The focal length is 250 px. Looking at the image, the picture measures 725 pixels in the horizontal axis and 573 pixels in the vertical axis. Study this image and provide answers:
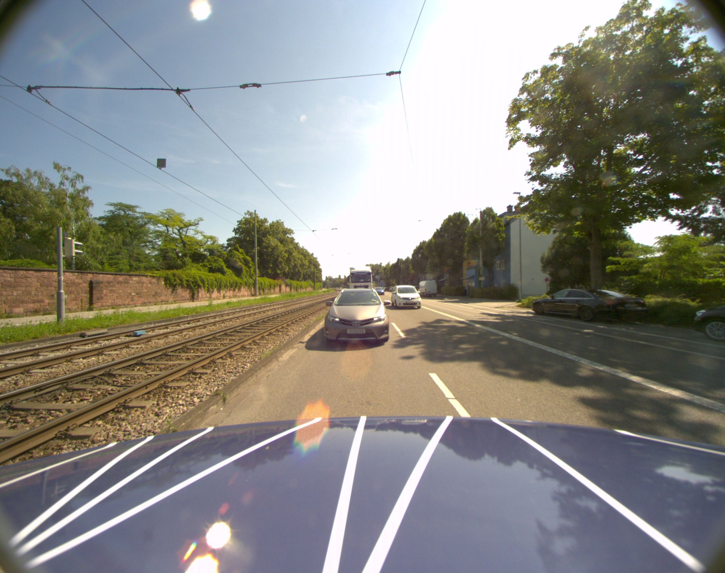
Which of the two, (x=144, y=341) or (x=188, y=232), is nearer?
(x=144, y=341)

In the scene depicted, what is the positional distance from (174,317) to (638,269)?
2567 centimetres

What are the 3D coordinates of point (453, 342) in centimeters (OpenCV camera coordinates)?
(251, 150, 717)

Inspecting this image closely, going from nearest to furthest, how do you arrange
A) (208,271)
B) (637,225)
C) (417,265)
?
(637,225) → (208,271) → (417,265)

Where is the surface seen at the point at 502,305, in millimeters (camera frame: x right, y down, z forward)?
(11545, 1355, 21250)

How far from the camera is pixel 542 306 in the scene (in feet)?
45.8

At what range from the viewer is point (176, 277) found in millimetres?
19250

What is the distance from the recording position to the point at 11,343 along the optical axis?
6391mm

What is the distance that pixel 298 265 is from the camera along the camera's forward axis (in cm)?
6377

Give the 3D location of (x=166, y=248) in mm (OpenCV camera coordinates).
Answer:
(-29369, -6131, 37787)

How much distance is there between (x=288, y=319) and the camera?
44.1ft

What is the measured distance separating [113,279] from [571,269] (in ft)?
100

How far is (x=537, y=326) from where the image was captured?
10292 millimetres

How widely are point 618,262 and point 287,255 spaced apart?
153 ft

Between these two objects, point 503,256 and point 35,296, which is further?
point 503,256

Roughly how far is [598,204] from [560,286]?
1017 cm

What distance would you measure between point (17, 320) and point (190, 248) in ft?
121

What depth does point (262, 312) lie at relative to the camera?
15548 mm

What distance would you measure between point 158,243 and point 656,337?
51185 millimetres

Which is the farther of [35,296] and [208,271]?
[208,271]

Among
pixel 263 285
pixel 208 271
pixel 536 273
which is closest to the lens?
pixel 208 271

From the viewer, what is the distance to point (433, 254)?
167 ft

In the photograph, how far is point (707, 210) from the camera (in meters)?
22.2
